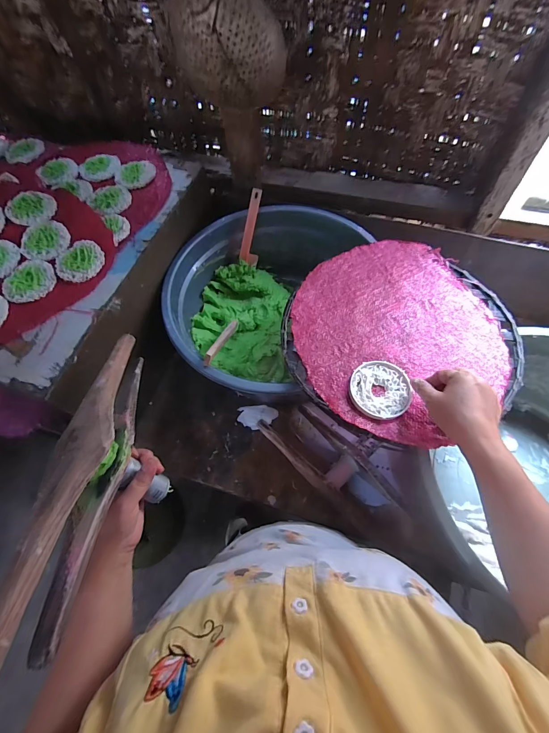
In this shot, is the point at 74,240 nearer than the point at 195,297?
Yes

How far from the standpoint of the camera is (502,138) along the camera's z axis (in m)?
0.560

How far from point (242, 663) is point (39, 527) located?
18.7 cm

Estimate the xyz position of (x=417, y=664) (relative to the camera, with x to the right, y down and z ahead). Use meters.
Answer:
(0.091, 0.190, 0.199)

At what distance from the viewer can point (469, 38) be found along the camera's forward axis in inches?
19.98

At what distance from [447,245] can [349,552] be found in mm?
620

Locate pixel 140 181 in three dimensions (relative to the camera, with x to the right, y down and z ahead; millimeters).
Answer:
(-256, -353, 598)

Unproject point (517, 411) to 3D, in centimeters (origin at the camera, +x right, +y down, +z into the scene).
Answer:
(46.9, 8.7, 60.4)

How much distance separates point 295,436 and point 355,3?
753mm

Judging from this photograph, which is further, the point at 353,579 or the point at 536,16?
the point at 536,16

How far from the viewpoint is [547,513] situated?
0.959 feet

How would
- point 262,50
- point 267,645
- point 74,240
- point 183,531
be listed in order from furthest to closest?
point 183,531, point 74,240, point 262,50, point 267,645

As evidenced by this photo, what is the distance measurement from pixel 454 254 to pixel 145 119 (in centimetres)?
80.3

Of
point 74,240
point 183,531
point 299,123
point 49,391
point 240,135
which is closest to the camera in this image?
point 49,391

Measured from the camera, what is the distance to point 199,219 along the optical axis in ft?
2.127

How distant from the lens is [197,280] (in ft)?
2.145

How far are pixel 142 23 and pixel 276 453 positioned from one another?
33.90 inches

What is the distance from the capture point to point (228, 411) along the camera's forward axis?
0.635 m

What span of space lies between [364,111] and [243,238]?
357 mm

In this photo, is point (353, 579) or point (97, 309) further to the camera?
point (97, 309)

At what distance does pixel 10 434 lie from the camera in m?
0.629

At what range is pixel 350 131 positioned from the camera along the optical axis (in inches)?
26.94

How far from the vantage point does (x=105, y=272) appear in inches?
19.88
